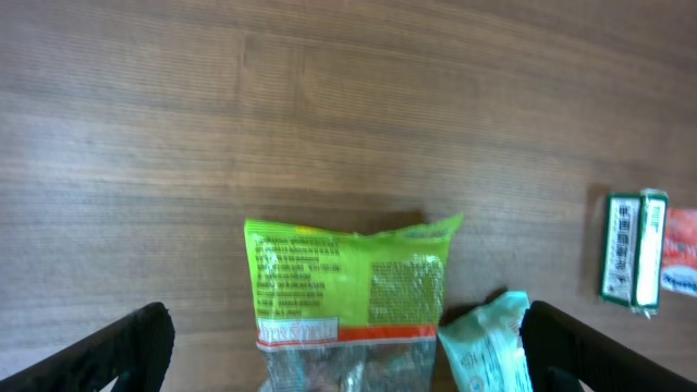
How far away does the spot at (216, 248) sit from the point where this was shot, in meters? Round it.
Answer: About 0.21 meters.
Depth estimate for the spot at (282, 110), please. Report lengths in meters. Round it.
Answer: About 0.22 meters.
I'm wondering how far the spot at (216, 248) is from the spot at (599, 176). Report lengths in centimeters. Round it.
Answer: About 32 centimeters.
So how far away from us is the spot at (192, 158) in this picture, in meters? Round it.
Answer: About 0.21 meters.
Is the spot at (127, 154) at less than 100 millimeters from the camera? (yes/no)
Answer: No.
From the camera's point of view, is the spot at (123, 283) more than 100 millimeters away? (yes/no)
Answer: Yes.
